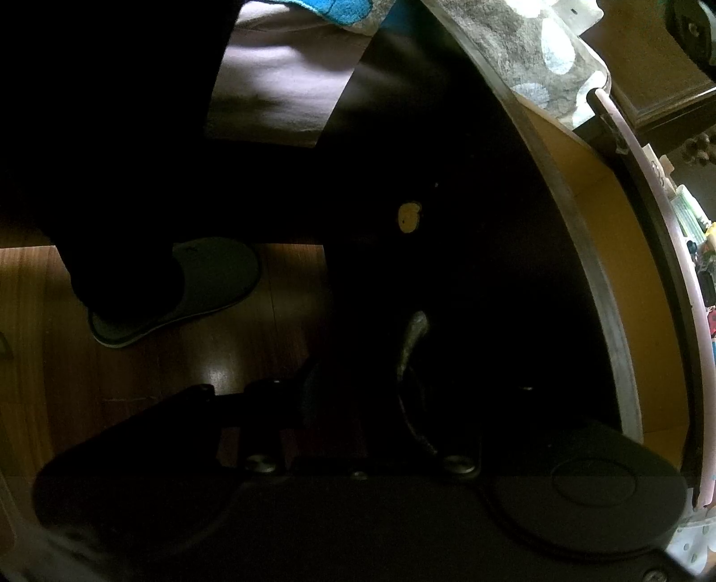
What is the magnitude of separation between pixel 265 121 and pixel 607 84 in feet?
1.573

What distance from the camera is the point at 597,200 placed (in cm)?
33.1

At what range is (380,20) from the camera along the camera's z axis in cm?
20.4

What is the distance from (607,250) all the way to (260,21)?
17.32 inches

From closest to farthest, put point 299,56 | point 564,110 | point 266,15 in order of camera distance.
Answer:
point 266,15 → point 299,56 → point 564,110

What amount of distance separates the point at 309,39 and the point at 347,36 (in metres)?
0.033

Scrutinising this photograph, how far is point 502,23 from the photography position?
0.748 ft

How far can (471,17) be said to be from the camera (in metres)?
0.221

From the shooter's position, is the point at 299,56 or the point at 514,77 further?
the point at 514,77

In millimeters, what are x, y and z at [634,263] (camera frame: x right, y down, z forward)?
(322, -34, 296)

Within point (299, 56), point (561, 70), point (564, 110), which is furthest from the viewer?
point (564, 110)

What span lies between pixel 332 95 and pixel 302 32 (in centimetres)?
7.0

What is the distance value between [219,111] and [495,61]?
0.910 ft

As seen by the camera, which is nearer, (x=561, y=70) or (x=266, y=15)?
(x=266, y=15)

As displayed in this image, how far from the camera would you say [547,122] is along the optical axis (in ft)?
0.773

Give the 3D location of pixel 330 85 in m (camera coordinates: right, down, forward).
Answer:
(-0.029, -0.186, 0.258)

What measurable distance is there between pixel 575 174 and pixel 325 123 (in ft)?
0.931

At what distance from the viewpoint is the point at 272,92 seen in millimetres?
247

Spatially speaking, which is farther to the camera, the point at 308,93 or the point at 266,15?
the point at 308,93

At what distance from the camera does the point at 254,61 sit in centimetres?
21.8

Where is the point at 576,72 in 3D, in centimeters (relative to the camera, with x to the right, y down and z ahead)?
(27.5, -28.1, 29.0)

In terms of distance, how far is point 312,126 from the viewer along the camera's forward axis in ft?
0.957

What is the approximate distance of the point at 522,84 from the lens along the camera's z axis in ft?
0.973
